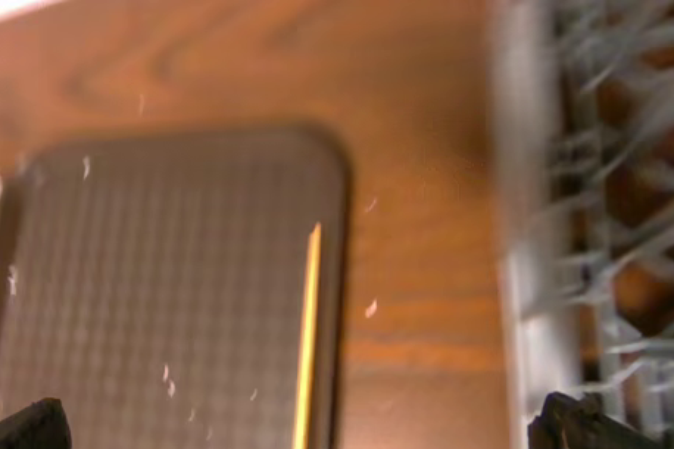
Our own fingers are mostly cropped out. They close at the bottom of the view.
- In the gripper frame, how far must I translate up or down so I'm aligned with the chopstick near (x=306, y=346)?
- It's 10.5cm down.
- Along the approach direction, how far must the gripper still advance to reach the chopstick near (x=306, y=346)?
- 18.5cm along the approach axis.
